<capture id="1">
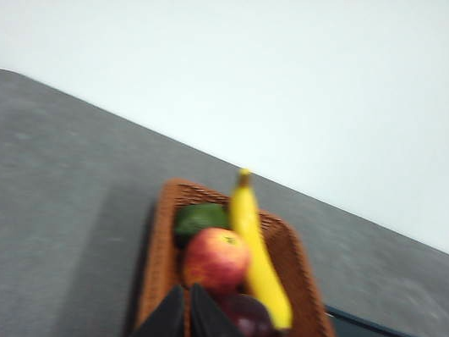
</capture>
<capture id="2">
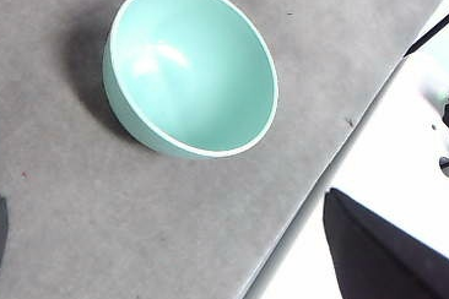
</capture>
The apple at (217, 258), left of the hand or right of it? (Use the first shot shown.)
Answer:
right
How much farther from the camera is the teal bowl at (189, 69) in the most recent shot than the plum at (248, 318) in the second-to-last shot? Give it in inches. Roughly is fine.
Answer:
3 inches
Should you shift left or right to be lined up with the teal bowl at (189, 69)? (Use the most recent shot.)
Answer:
right
